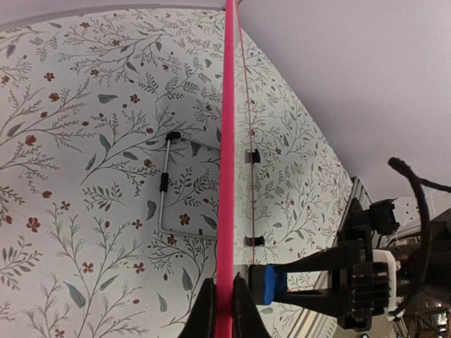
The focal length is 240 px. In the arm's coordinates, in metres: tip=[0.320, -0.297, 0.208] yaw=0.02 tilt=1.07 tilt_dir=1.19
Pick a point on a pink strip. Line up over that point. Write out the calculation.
Pink strip: at (224, 282)
Spot straight below the gripper: (121, 279)
Error right in the picture ≈ -0.008 m (as if seen from straight overhead; perspective puts the point's pixel right of the landing spot)
Error up in the picture ≈ 0.002 m
Picture right, in the arm's axes = (cos(yaw), sin(yaw)) = (cos(0.02), sin(0.02)) = (1.000, 0.020)
Picture up, in the arm's axes = (-sin(yaw), cos(yaw)) = (-0.020, 1.000)
Move = error right · picture right + error up · picture up = -0.008 · (1.000, 0.020) + 0.002 · (-0.020, 1.000) = (-0.008, 0.002) m
Target = tip + move = (0.320, -0.297) + (-0.008, 0.002) = (0.312, -0.295) m
Distance to move = √((-0.008)² + 0.002²) = 0.008 m
Lined up before moving (within 0.02 m)? 0.008 < 0.02, so yes
